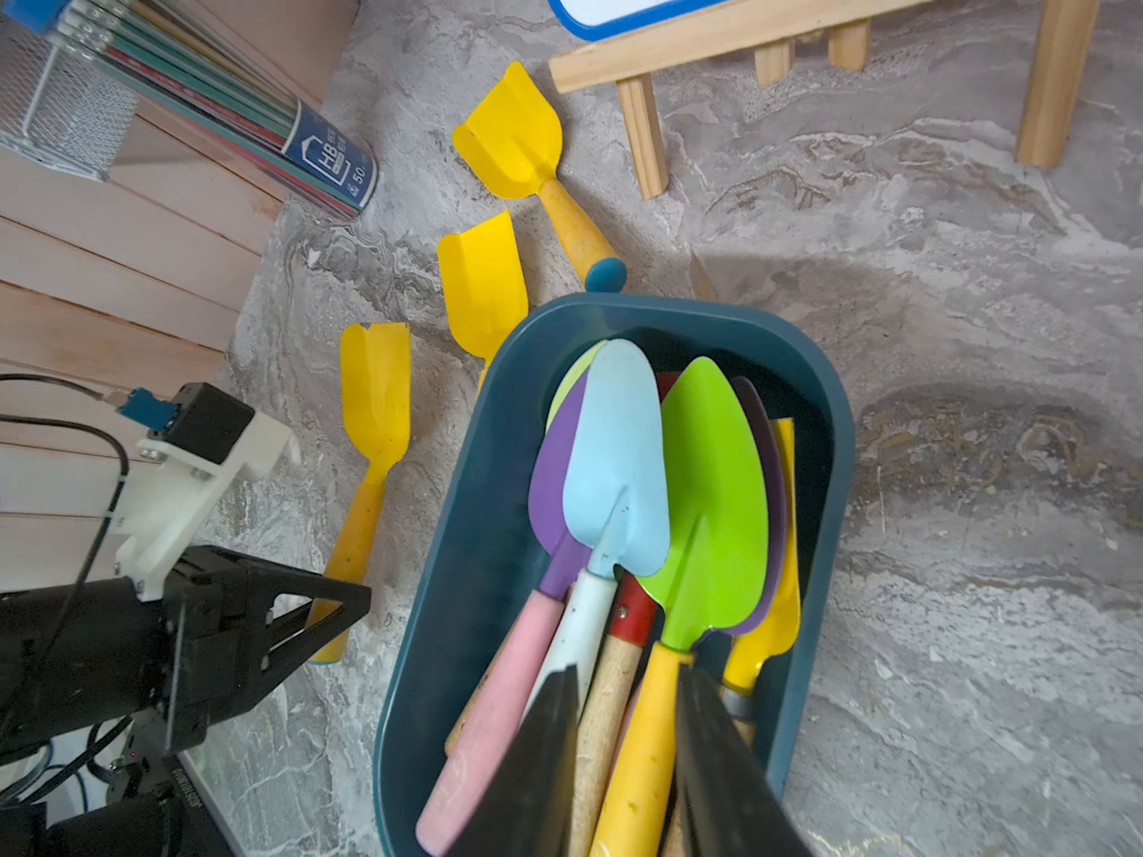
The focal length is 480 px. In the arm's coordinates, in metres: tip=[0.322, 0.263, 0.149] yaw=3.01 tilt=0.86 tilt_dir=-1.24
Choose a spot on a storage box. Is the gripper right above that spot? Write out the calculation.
Storage box: pixel (476, 534)
Where the gripper would land: (763, 633)
Error right in the picture ≈ -0.130 m
Error up in the picture ≈ 0.038 m
Picture right, in the arm's axes = (cos(yaw), sin(yaw)) = (cos(3.01), sin(3.01)) = (-0.991, 0.131)
Picture up, in the arm's axes = (-sin(yaw), cos(yaw)) = (-0.131, -0.991)
Move = error right * picture right + error up * picture up = -0.130 * (-0.991, 0.131) + 0.038 * (-0.131, -0.991) = (0.124, -0.055) m
Goal = tip + move = (0.322, 0.263) + (0.124, -0.055) = (0.446, 0.208) m
Distance to move = sqrt(0.124^2 + (-0.055)^2) = 0.136 m
Lined up (within 0.02 m)? 0.136 >= 0.02, so no
